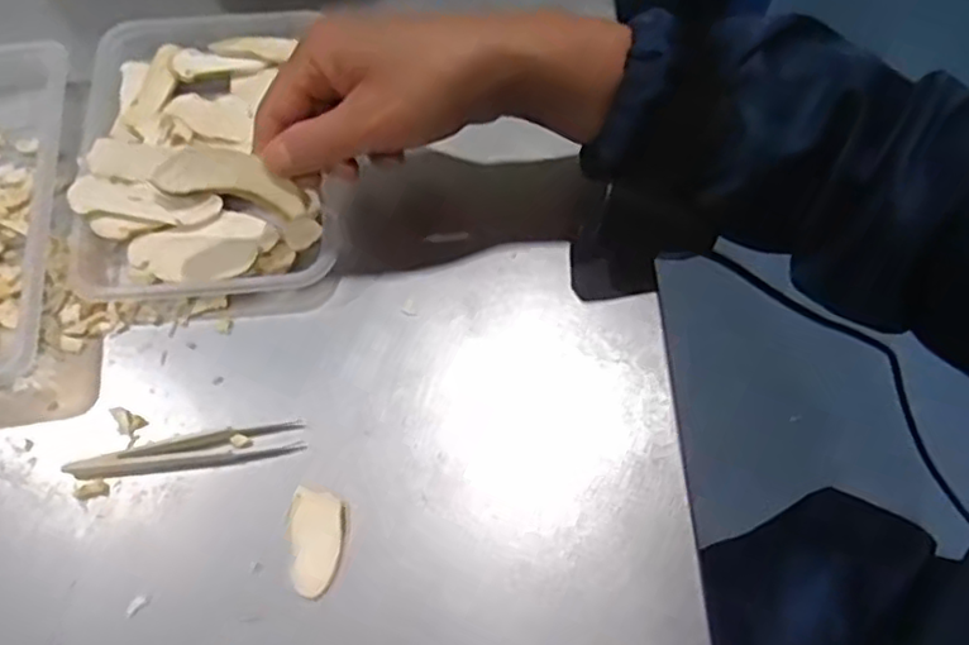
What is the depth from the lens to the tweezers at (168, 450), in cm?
36.4
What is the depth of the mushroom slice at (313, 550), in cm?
35.6
